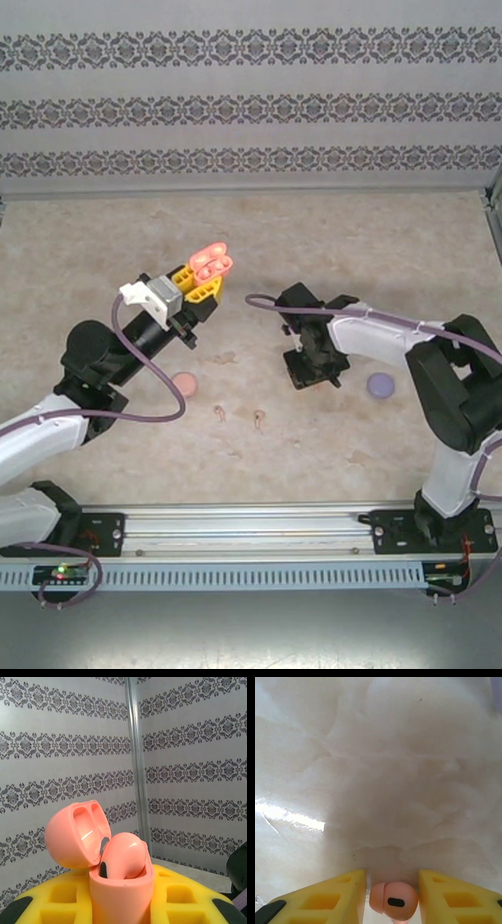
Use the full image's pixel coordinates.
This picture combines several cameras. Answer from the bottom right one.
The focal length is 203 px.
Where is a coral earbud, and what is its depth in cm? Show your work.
Location: (394, 899)
Endpoints: (372, 888), (415, 909)
Span in the image = sqrt((415 - 372)^2 + (909 - 888)^2) = 48 px
True span: about 2.0 cm
Depth = focal length * true span / span in the image = 203 * 2.0 / 48 = 8.5 cm
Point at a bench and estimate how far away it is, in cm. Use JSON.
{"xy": [432, 780], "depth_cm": 7.7}
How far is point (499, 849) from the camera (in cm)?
8.7
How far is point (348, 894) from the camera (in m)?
0.068
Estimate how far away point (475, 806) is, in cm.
8.1
